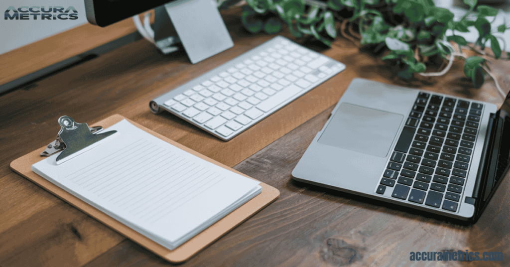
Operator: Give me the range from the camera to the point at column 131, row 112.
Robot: That's 85.7 centimetres.
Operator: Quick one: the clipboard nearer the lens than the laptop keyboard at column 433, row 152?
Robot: Yep
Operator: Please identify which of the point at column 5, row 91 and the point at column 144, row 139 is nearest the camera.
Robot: Should be the point at column 144, row 139.
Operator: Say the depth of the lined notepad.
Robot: Roughly 68.0 centimetres.
